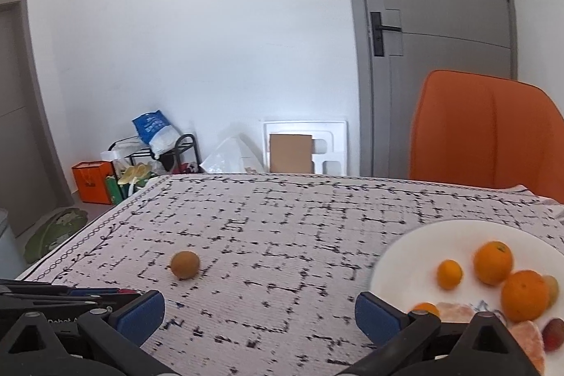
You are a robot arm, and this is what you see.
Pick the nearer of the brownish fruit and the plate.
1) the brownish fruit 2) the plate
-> 2) the plate
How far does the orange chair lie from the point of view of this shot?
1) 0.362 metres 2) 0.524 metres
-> 2) 0.524 metres
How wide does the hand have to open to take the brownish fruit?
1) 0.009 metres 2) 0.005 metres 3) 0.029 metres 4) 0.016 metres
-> 3) 0.029 metres
